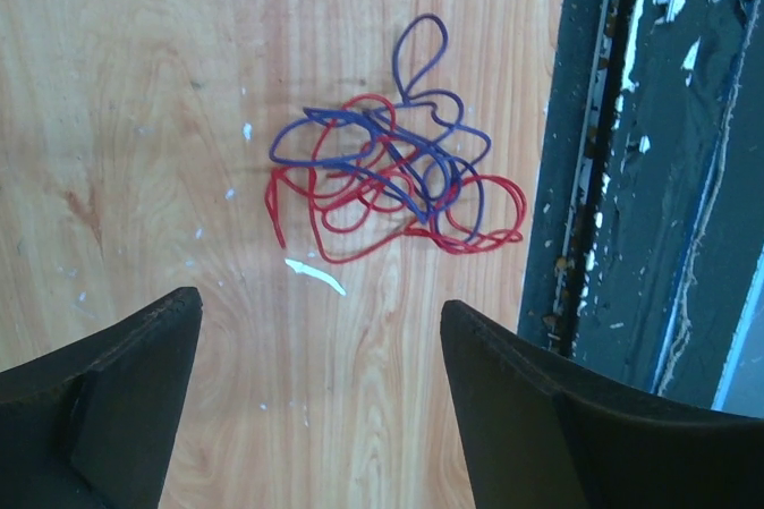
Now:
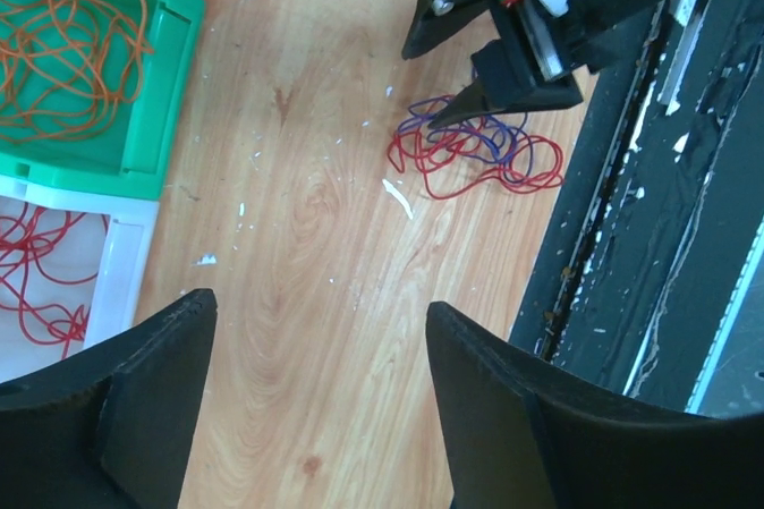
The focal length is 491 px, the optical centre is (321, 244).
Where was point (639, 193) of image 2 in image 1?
[643, 144]
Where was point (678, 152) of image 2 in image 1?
[689, 70]
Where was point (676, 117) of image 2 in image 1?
[681, 25]
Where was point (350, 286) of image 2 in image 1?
[291, 402]
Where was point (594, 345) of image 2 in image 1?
[612, 342]
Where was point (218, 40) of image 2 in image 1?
out of view
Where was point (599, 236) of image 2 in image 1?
[599, 219]
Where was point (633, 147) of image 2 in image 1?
[627, 86]
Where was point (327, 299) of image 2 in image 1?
[265, 428]
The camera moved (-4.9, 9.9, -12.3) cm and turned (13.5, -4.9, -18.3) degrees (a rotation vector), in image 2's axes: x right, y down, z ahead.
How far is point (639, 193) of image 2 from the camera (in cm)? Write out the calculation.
Same point in image 1: (643, 144)
Lens distortion: small
Corrected for the turn = (643, 144) rotated by (-13.5, 4.9, 18.3) degrees = (706, 377)
Shift in y = 377 − 193 = 184 px
Pixels from centre = 377 − 244 = 133 px
Depth = (focal length × move down − pixels from centre × move ahead) / shift = (491 × 9.9 − 133 × (-12.3)) / 184 = (4860.9 − (-1635.9)) / 184 = 6496.8 / 184 = 35.3 cm
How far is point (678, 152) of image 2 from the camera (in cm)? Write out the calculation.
Same point in image 1: (689, 70)
Lens distortion: small
Corrected for the turn = (689, 70) rotated by (-13.5, 4.9, 18.3) degrees = (768, 317)
Shift in y = 317 − 152 = 165 px
Pixels from centre = 317 − 244 = 73 px
Depth = (focal length × move down − pixels from centre × move ahead) / shift = (491 × 9.9 − 73 × (-12.3)) / 165 = (4860.9 − (-897.9)) / 165 = 5758.8 / 165 = 34.9 cm
